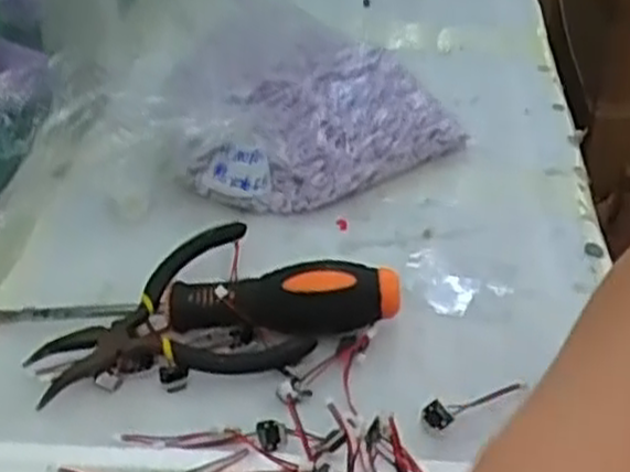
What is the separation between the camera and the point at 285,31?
1.563 feet

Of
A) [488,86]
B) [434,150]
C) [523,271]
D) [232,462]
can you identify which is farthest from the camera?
[488,86]

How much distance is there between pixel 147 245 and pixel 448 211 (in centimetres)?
16.3

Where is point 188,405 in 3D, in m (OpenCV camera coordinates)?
(-0.054, 0.072, 0.367)

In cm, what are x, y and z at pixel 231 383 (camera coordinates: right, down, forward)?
(-3.6, 6.3, 37.0)

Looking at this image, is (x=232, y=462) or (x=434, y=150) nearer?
(x=232, y=462)

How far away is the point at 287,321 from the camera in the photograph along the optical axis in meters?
0.385

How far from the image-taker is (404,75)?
49.1cm

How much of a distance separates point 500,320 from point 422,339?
43 millimetres

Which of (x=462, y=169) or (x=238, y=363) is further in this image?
(x=462, y=169)

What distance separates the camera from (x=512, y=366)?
409 mm

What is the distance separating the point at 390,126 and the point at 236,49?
3.77 inches

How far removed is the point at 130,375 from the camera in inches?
14.78

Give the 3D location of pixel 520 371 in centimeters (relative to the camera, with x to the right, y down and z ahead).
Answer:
(9.7, 6.4, 41.1)

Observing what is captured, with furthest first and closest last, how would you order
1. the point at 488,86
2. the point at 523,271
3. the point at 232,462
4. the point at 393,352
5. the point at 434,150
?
the point at 488,86, the point at 434,150, the point at 523,271, the point at 393,352, the point at 232,462

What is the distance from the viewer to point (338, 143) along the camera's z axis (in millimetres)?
466

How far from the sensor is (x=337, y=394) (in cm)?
36.9

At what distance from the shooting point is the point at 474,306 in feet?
1.350

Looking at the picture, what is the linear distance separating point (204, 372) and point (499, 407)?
126 mm

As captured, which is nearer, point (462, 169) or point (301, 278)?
point (301, 278)

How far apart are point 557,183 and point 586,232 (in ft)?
0.152

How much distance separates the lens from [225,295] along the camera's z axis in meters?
0.386

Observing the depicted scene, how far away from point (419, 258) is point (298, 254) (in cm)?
6.4
